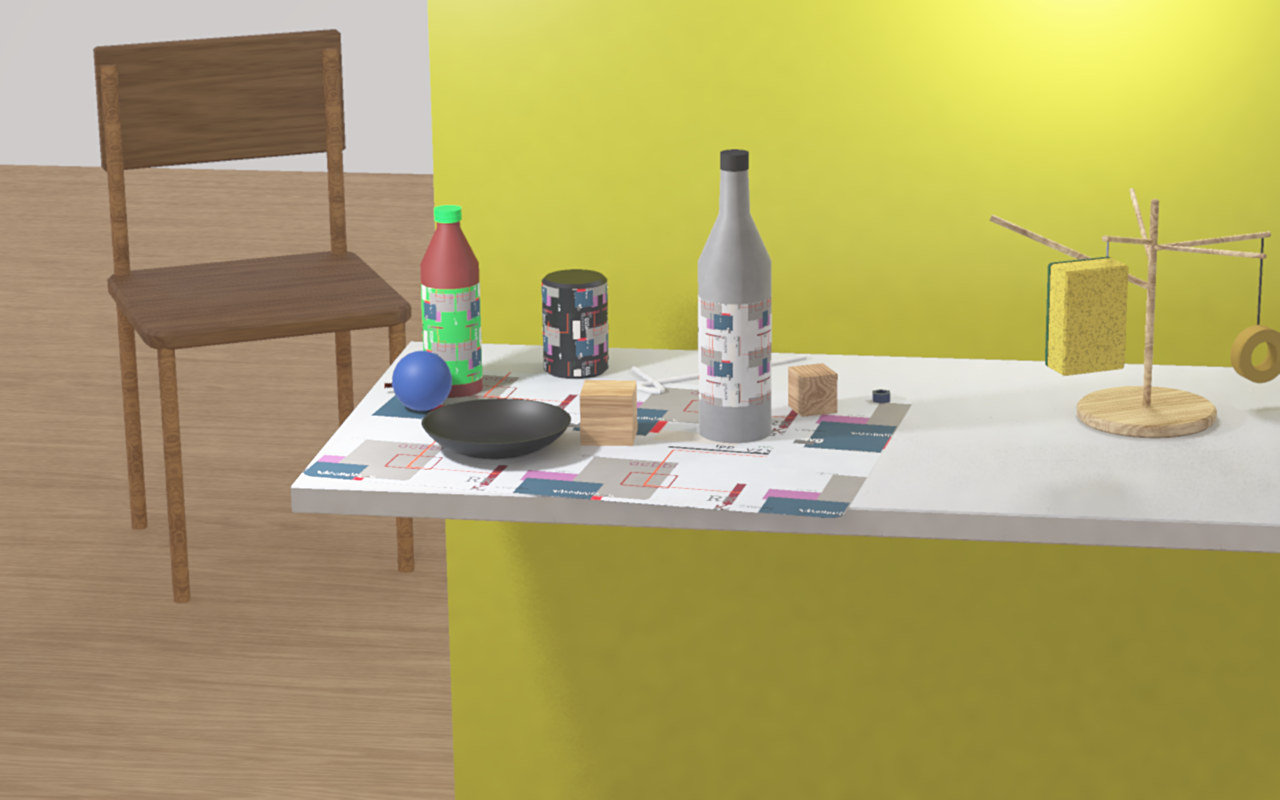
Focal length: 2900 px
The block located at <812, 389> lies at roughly 3.09 meters from the camera.
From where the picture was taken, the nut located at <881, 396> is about 3.14 meters away.
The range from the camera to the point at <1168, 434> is 3.01 meters.
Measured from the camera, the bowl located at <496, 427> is 3.05 meters away.
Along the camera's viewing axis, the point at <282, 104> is 4.96 meters out.
